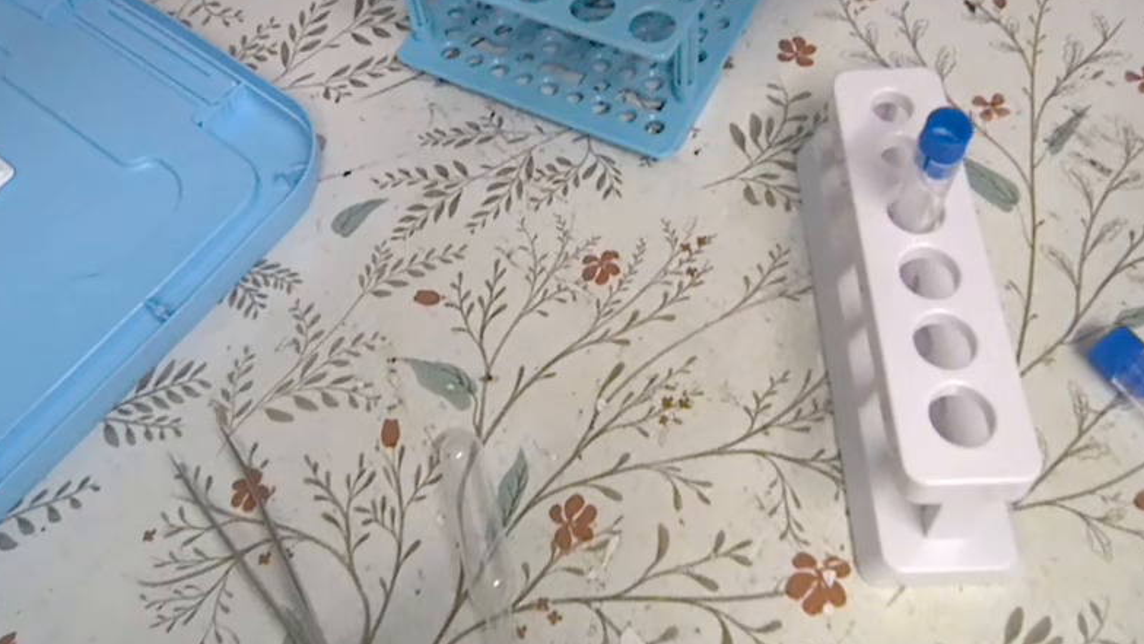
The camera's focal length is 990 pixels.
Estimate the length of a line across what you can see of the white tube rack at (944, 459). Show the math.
Physical size: about 15.4 cm
Edges: (881, 69), (961, 581)
Size in pixels = sqrt((961 - 881)^2 + (581 - 69)^2) = 518 px
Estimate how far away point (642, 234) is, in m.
0.365
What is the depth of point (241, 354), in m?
0.349
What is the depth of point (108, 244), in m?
0.372
